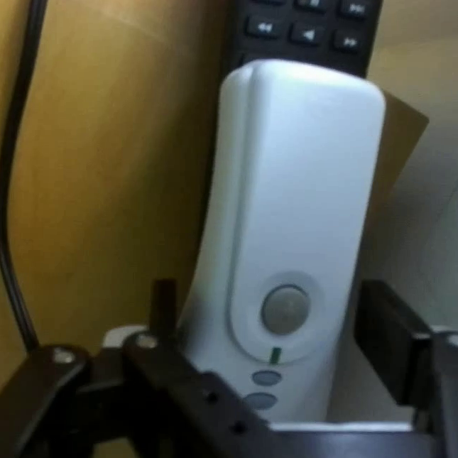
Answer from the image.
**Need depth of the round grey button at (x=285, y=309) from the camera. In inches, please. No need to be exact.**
Looks like 6 in.

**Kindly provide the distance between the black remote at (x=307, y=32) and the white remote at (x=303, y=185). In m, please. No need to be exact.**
~0.05 m

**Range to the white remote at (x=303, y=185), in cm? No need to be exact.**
Depth: 15 cm.

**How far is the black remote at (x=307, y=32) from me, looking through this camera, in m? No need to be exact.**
The camera is 0.16 m from the black remote at (x=307, y=32).

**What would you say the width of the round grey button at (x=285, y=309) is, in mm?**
Somewhere near 16 mm.

